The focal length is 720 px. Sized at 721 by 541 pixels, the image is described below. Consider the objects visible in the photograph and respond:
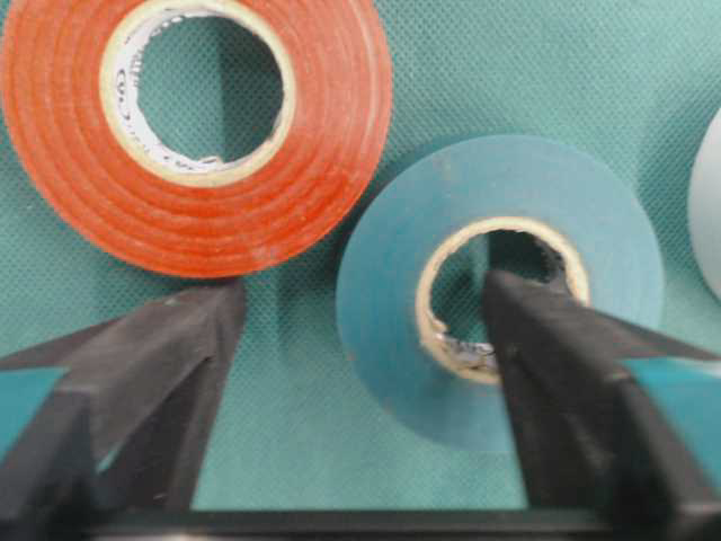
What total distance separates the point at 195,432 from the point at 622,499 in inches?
3.07

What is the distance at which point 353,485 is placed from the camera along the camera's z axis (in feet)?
0.59

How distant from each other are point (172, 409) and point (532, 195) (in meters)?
0.08

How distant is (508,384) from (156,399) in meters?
0.07

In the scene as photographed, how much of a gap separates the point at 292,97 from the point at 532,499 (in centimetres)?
8.9

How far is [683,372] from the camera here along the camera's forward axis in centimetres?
9.8

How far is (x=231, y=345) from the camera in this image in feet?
0.53

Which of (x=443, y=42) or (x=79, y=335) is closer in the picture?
(x=79, y=335)

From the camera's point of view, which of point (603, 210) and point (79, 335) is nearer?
point (79, 335)

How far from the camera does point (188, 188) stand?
14.1cm

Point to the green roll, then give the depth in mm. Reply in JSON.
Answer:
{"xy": [385, 287], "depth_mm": 150}

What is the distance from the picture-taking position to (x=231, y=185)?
14.1cm

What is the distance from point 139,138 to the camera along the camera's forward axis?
0.463ft

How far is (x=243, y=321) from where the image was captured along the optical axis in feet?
0.55

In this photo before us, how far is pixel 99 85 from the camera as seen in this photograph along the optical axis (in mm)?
135

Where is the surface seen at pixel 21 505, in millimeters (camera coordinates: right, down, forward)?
(-37, 27, 80)

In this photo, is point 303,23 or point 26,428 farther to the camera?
point 303,23

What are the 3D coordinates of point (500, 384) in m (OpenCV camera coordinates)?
(0.033, 0.026, 0.155)
